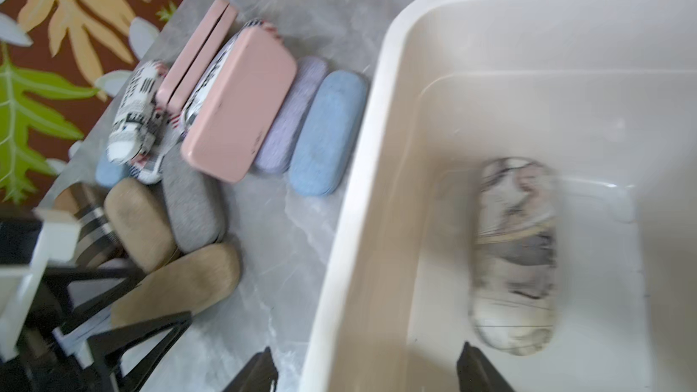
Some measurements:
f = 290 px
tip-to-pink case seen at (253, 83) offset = 12.1 cm left; 5.9 cm up; 28.4 cm forward.
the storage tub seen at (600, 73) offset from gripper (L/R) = 14.5 cm right.
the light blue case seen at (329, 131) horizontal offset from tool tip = 3.6 cm left.
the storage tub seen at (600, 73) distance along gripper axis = 12.5 cm.
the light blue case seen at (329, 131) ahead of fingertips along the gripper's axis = 27.8 cm.
